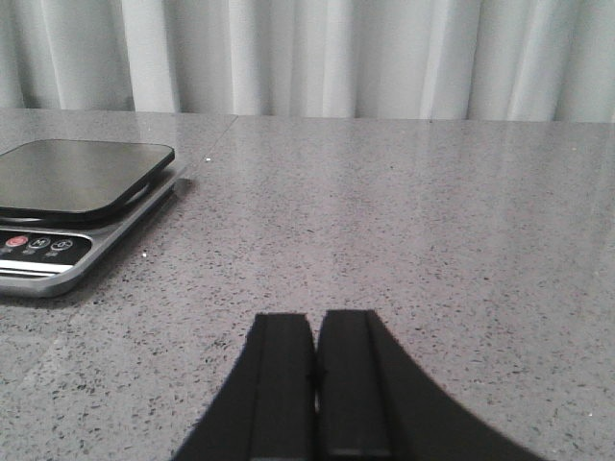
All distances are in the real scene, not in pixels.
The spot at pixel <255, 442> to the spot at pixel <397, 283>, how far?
0.236 m.

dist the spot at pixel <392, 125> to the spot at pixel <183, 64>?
0.315 m.

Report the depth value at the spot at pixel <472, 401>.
0.210 m.

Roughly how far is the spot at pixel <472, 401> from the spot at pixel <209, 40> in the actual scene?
0.619 m.

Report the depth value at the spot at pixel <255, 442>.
0.067 m.

